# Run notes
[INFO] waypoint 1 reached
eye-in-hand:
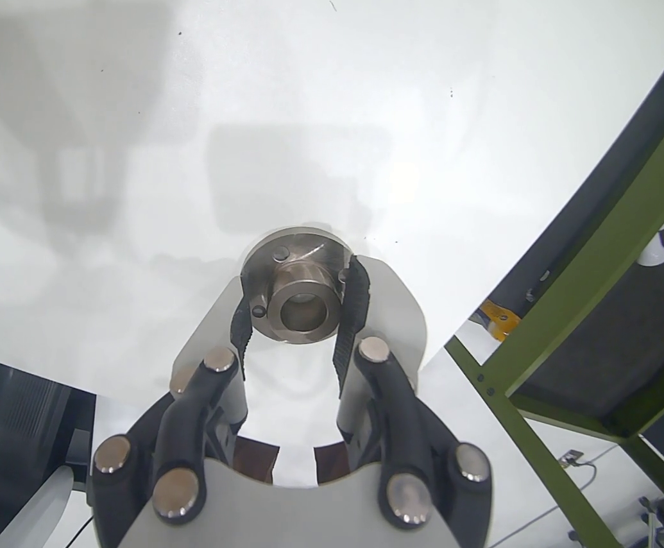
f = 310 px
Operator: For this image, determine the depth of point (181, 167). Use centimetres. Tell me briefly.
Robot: Roughly 11.3 cm.
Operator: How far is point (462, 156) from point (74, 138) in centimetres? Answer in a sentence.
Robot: It's about 14.8 cm.
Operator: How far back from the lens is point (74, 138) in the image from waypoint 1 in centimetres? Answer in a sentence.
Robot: I'd say 10.2 cm.
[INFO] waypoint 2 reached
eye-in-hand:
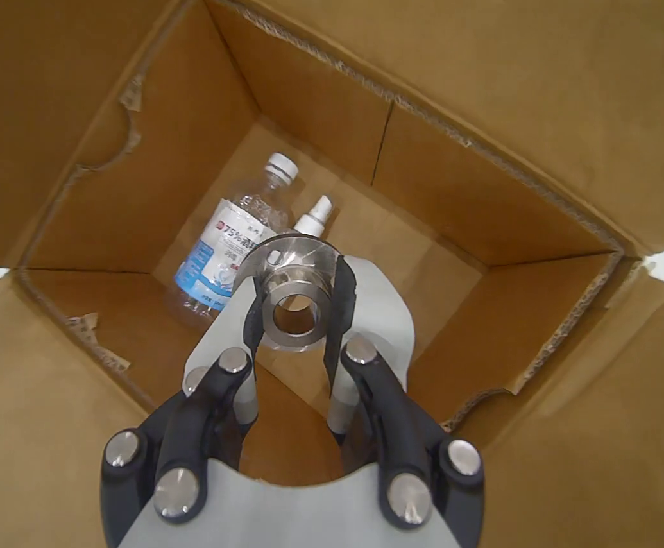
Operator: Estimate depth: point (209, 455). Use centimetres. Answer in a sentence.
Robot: I'd estimate 6.1 cm.
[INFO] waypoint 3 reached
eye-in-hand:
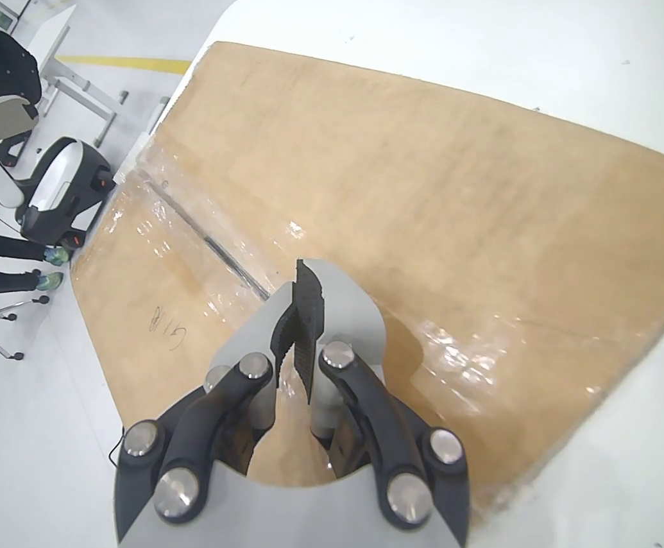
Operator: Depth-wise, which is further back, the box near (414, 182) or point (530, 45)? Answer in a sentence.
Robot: Point (530, 45) is the more distant one.
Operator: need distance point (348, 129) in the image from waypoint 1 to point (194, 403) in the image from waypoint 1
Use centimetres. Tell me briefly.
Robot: Roughly 10.4 cm in a straight line.
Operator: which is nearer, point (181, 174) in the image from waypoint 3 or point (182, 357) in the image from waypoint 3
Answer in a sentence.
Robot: It's point (182, 357) in the image from waypoint 3.
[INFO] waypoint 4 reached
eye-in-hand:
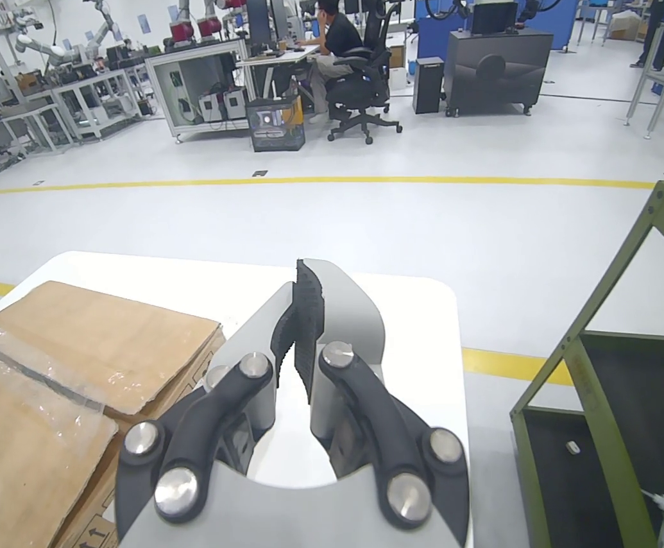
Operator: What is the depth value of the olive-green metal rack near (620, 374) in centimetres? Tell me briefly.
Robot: Looks like 58.6 cm.
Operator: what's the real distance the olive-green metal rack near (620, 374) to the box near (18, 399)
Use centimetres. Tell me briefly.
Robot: Straight line: 91.2 cm.
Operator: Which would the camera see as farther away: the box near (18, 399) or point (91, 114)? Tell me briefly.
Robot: Point (91, 114), by depth.
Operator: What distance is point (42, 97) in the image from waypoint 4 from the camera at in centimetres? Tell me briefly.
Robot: About 361.8 cm.
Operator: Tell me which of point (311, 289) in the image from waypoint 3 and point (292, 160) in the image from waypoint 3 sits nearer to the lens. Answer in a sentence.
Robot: Point (311, 289) in the image from waypoint 3 is the nearer one.
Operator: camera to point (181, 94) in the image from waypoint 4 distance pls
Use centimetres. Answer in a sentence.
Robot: I'd estimate 313.6 cm.
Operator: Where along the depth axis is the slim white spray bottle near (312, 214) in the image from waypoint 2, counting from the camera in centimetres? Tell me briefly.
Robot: Maybe 30.1 cm.
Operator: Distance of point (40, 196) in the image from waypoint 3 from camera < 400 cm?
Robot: yes
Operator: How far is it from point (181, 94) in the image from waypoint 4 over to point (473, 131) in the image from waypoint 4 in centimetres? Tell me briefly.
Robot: About 292.9 cm apart.
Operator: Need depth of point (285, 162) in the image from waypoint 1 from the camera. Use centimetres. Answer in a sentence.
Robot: Its depth is about 11.8 cm.
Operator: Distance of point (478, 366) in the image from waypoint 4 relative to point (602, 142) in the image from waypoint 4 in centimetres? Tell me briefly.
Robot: Around 248.8 cm.
